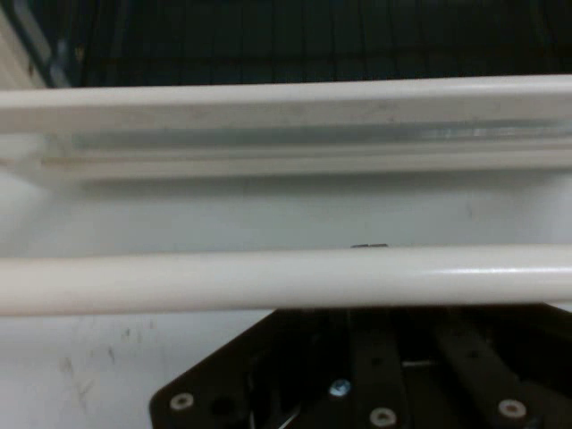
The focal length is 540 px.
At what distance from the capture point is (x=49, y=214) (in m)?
0.411

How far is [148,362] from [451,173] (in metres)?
0.260

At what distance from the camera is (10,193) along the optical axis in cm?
41.9

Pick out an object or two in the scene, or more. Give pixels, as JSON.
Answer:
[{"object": "handle bar", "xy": [287, 279]}, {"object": "black linkage", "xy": [384, 376]}]

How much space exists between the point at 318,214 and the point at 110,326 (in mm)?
166

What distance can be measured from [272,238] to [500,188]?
17.8cm

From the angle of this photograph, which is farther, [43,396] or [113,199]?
[113,199]

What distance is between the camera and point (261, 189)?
41.8 cm

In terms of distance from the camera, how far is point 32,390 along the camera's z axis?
34.5cm

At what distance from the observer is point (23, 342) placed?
36.0 centimetres

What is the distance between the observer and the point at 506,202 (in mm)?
408

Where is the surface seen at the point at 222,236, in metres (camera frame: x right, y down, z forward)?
(-0.048, 0.017, 0.398)

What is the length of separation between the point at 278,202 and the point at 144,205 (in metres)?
0.102

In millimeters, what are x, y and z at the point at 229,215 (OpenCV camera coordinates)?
(-43, 2, 407)

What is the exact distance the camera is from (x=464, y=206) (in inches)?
16.02

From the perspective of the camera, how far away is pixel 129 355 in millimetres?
355
